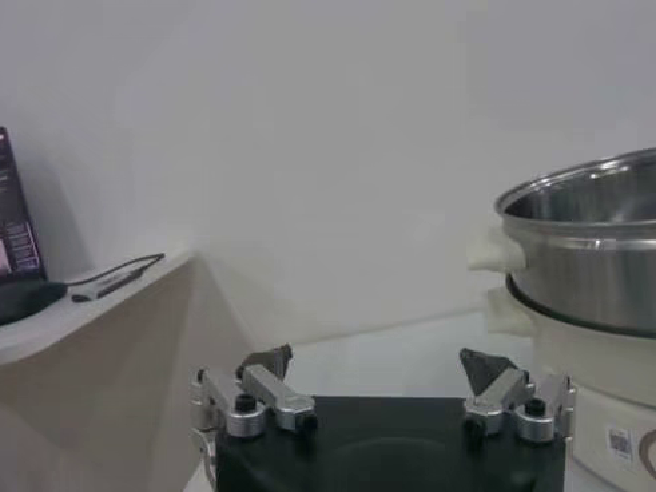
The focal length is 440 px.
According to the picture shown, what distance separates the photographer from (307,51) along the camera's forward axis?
2.156ft

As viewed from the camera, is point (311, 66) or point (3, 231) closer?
point (311, 66)

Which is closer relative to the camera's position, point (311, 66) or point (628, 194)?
point (628, 194)

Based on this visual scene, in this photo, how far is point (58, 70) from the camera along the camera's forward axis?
2.406ft

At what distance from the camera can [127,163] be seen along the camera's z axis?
29.24 inches

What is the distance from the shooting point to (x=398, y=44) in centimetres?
63.4

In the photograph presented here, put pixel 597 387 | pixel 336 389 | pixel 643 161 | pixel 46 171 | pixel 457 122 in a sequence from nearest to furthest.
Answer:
pixel 597 387 → pixel 643 161 → pixel 336 389 → pixel 457 122 → pixel 46 171

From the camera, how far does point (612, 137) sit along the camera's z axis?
60.7cm

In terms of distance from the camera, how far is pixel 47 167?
30.33 inches

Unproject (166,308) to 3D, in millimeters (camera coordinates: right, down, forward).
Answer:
(-280, 108, 788)

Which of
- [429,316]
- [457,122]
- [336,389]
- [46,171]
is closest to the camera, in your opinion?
[336,389]

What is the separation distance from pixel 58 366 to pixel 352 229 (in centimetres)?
61.7

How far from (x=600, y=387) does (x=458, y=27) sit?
1.721 ft

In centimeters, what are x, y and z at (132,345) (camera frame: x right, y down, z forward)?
(-34.9, 17.9, 81.7)

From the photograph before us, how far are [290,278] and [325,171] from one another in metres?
0.186

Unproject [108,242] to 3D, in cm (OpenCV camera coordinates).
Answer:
(-37.3, -0.6, 77.9)

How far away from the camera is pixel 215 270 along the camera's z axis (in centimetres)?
75.7

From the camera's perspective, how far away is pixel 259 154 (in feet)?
2.301

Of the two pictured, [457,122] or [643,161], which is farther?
[457,122]

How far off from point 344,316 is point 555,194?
0.404 meters

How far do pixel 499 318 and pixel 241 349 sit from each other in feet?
1.750

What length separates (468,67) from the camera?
0.624 metres

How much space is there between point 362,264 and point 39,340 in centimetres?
43.4
